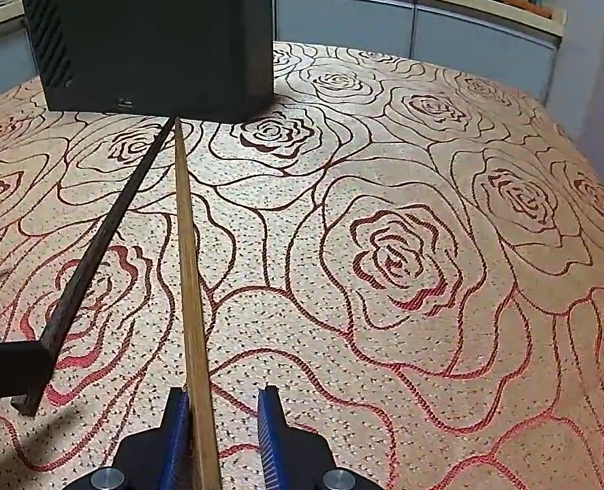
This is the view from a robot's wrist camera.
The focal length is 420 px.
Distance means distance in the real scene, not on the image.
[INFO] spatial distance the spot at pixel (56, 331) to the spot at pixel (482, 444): 16.0 cm
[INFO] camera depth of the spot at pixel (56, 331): 13.7 cm
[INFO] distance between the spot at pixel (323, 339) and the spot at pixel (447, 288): 6.6 cm
